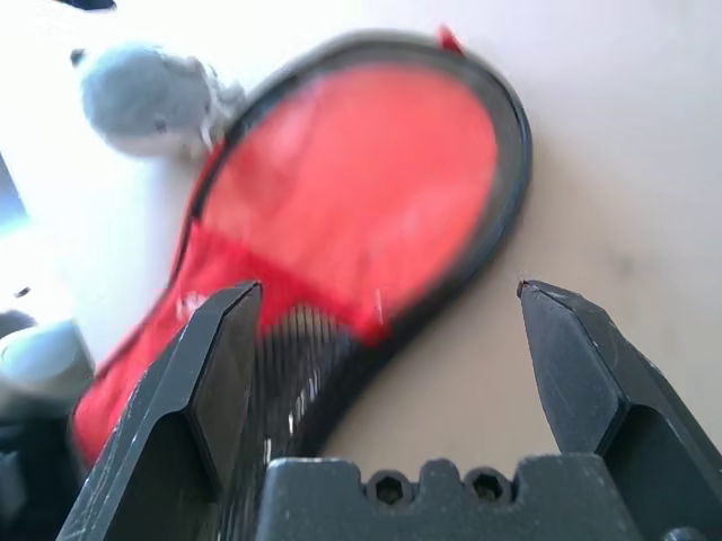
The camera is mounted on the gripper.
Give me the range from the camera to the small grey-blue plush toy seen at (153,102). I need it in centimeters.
25.9
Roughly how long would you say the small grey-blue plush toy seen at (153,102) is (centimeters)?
9.3
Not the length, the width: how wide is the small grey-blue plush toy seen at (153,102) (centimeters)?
6.3
